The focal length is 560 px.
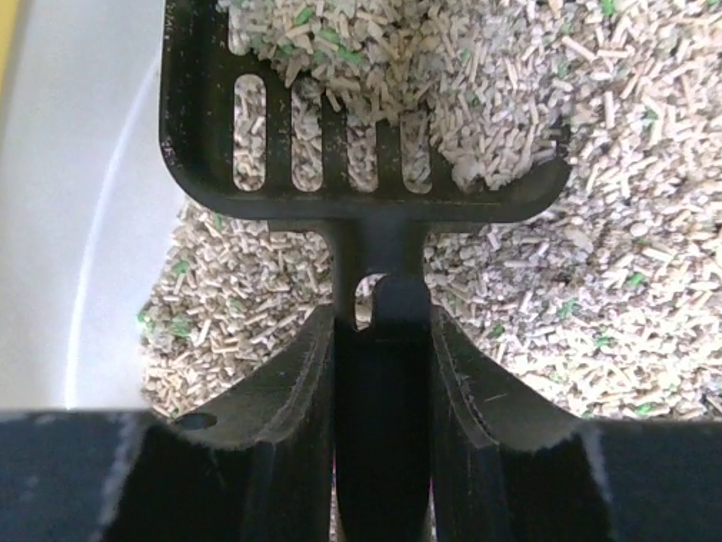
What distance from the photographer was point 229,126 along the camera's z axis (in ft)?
0.456

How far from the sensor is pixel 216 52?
5.47 inches

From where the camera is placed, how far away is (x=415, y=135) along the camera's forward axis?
15.2 centimetres

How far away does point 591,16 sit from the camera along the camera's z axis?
0.136m

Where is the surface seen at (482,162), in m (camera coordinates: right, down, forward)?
(0.033, -0.030, 0.153)

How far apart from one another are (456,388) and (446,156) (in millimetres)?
80

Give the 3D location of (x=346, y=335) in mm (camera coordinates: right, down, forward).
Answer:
(-3, 14, 123)

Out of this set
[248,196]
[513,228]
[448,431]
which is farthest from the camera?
[513,228]

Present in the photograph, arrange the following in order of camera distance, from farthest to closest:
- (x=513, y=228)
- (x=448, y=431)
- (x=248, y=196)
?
(x=513, y=228) → (x=248, y=196) → (x=448, y=431)

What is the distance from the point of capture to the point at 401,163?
14.7cm

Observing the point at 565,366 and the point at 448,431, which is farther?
the point at 565,366

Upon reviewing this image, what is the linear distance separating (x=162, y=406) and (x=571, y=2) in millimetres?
179

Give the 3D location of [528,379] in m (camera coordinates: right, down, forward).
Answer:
(0.047, 0.031, 0.157)

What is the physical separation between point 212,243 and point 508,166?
98 millimetres

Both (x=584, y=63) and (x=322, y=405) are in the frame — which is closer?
(x=322, y=405)

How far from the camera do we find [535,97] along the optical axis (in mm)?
146

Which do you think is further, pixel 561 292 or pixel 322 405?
pixel 561 292

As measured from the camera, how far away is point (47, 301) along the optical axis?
158mm

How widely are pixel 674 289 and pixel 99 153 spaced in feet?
0.538

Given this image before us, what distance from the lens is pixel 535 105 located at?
5.78 inches

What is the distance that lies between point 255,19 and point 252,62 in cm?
1.1

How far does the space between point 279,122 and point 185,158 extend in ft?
0.096

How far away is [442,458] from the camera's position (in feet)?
0.313
